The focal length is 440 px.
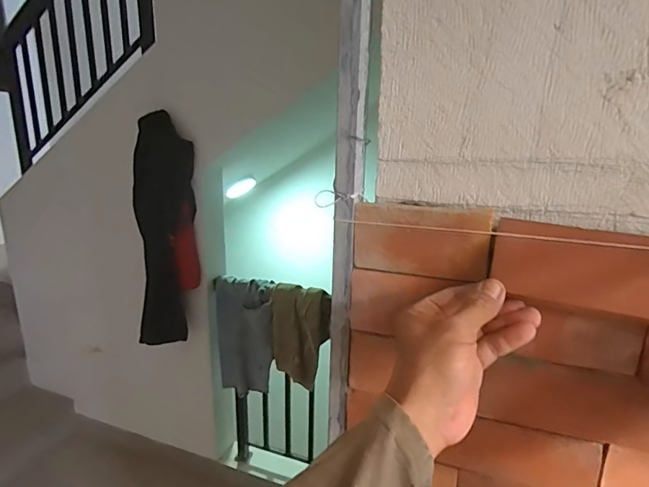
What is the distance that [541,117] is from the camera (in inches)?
13.37

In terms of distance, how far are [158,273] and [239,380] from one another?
546 mm

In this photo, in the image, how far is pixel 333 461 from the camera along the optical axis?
0.28 meters

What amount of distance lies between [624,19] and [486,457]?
374 millimetres

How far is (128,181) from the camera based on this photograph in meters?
1.71

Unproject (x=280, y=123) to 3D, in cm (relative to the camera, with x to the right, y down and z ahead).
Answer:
(-20.7, -56.0, 203.5)

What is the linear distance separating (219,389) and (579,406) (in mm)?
1662

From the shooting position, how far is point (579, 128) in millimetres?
332

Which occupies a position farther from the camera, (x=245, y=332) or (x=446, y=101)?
(x=245, y=332)

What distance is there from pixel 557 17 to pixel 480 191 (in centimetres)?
13.7

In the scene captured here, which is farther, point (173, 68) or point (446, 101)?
point (173, 68)

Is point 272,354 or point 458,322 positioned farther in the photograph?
point 272,354

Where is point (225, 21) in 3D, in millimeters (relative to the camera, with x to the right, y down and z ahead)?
(-409, -915, 1801)

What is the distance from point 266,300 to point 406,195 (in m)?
1.29

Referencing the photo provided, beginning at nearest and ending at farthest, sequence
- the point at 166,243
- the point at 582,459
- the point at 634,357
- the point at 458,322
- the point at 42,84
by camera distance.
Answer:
the point at 458,322, the point at 634,357, the point at 582,459, the point at 166,243, the point at 42,84

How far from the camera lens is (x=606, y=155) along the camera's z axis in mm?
330

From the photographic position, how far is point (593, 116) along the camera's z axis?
32.7 cm

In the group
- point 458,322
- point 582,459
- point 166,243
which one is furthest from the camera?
point 166,243

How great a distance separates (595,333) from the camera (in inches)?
13.53

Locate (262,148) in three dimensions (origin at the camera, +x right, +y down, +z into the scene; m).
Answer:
(-0.289, -0.447, 2.044)

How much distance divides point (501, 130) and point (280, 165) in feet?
6.28

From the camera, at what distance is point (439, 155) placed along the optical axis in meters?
0.38

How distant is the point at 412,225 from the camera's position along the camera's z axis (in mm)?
372
